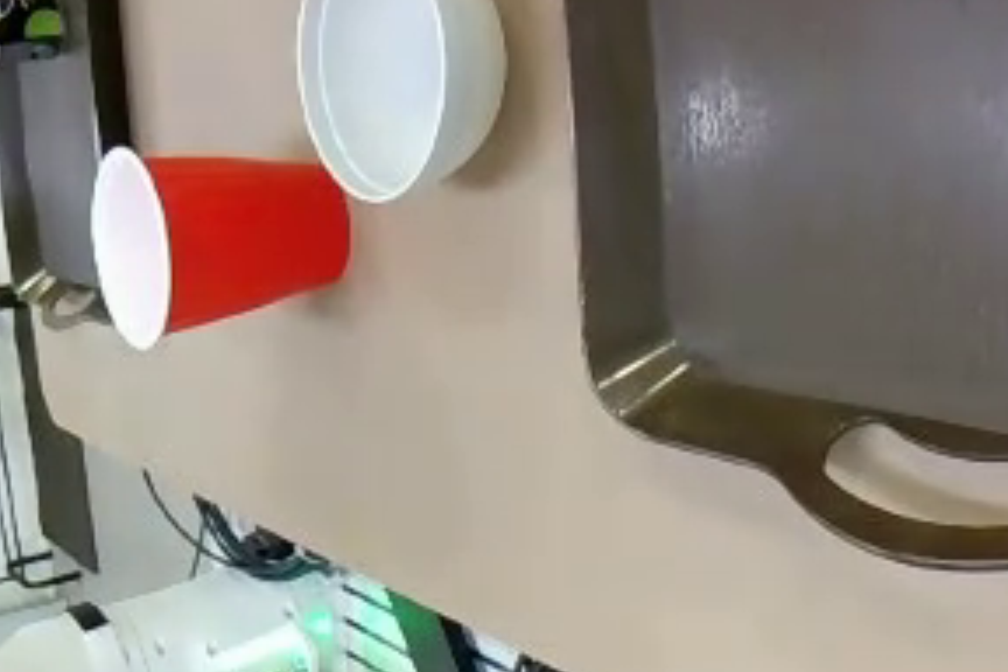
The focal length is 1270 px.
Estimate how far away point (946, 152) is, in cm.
32.0
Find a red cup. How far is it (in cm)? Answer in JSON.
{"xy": [204, 243], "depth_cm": 57.1}
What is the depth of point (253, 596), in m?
1.079
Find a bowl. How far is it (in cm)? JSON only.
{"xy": [404, 61], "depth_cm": 53.8}
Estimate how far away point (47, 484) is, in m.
4.337
